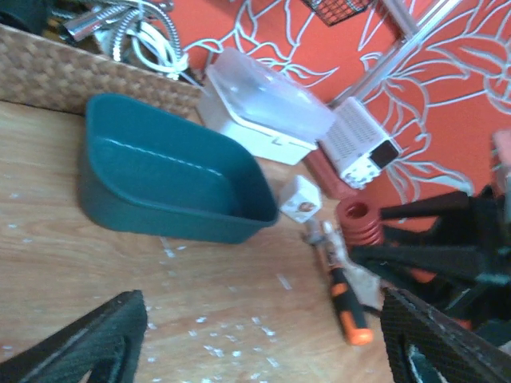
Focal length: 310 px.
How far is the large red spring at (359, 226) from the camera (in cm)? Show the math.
Real span ≈ 3.4 cm
Edges: (354, 196), (363, 244)
Span in pixels = sqrt((363 - 354)^2 + (244 - 196)^2) = 49 px
Distance from the camera = focal length * real span / span in pixels = 310 * 3.4 / 49 = 21.5 cm
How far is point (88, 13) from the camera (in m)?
0.346
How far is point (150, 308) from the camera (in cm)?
28.6
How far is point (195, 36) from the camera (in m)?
0.583
